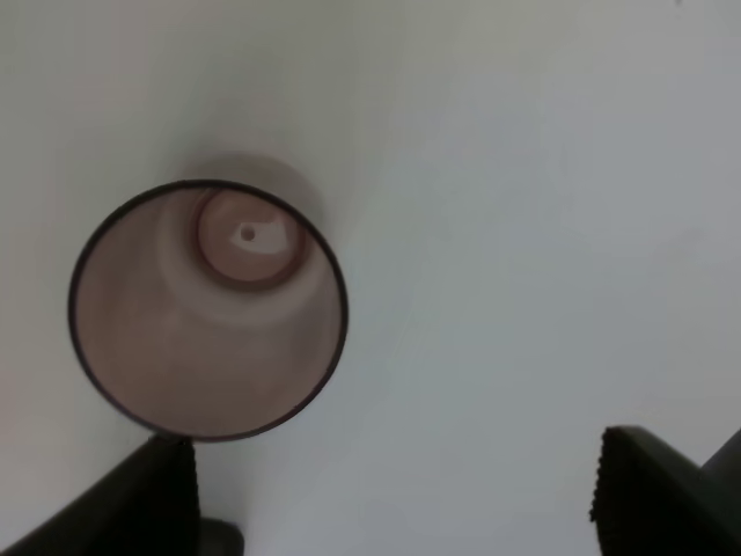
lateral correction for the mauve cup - Left
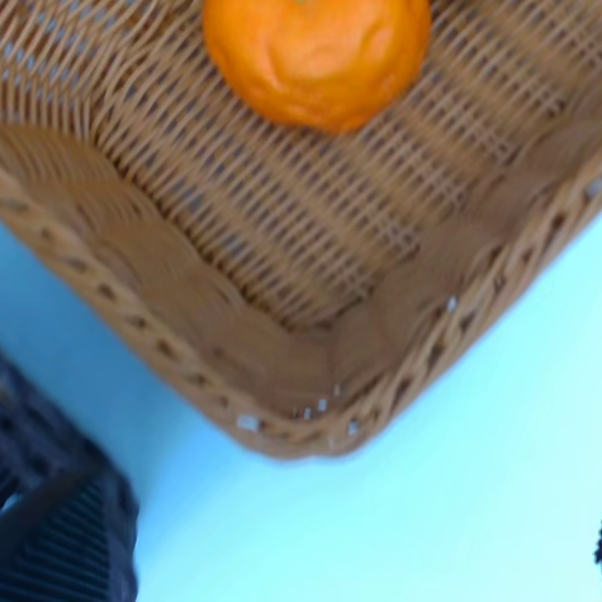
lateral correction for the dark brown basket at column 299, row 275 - Left
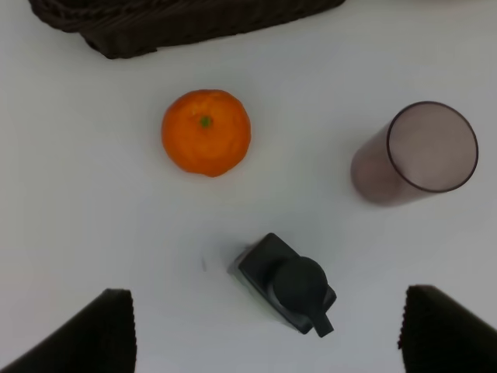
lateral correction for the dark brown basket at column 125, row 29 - Left
